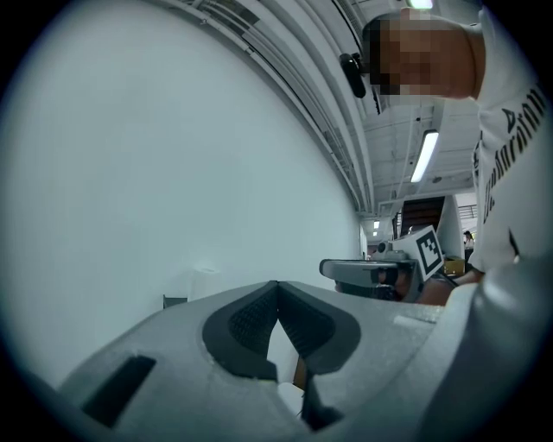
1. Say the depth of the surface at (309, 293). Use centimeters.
around 8.4 centimeters
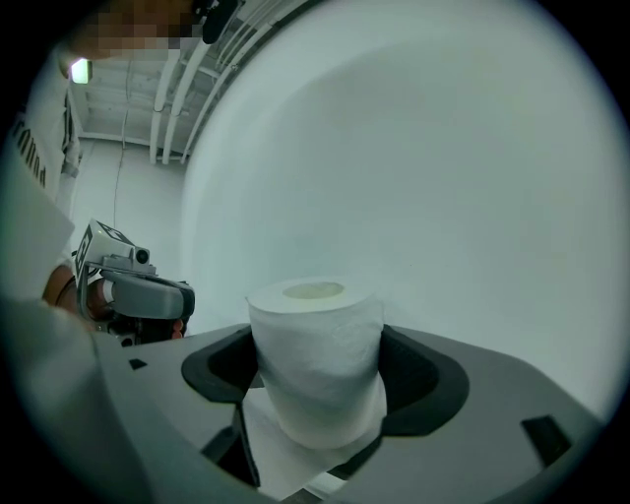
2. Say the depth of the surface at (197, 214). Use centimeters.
around 60.6 centimeters
